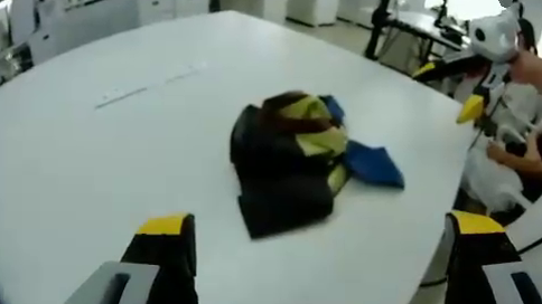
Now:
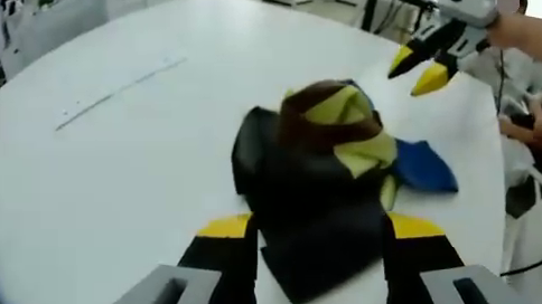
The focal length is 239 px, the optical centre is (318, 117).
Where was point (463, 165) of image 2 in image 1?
[417, 170]
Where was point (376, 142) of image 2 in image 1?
[328, 136]
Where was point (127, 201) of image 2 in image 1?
[152, 161]
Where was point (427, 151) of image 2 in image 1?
[382, 154]
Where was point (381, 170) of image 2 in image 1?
[332, 158]
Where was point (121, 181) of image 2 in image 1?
[150, 148]
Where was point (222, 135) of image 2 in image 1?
[228, 127]
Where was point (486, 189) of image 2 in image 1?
[435, 192]
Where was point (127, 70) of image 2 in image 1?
[159, 72]
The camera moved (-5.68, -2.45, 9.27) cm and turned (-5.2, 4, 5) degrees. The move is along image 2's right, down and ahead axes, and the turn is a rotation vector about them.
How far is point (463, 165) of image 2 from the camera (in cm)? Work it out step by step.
Same point in image 1: (417, 170)
Lens distortion: too large to triangulate
Depth ≈ 27.3 cm
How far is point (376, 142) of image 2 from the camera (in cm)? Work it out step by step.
Same point in image 1: (328, 136)
Lens distortion: small
With the camera's turn undone = (328, 136) rotated by (5.2, -4, -5) degrees = (312, 114)
Disparity in x = 312 - 376 = -64 px
Pixels from centre = 312 - 318 = -6 px
Depth = (focal length * move right - pixels from centre * move ahead) / disparity = (239 * (-5.68) - (-6) * 9.27) / (-64) = (-1357.52 - (-55.62)) / (-64) = -1301.9 / (-64) = 20.3 cm
